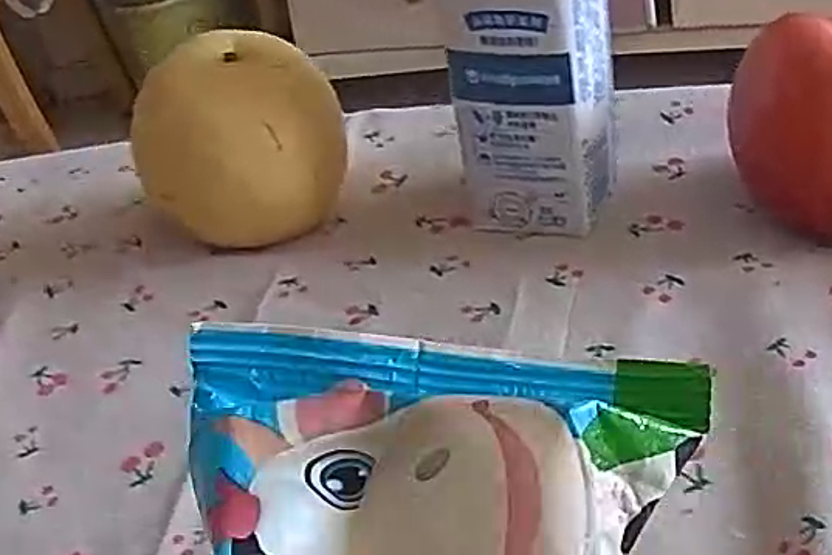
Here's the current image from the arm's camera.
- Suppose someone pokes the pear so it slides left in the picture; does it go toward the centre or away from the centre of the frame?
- Away from the centre.
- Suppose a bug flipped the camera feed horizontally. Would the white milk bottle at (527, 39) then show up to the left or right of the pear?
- Left.
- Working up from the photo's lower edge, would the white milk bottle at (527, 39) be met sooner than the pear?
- No.
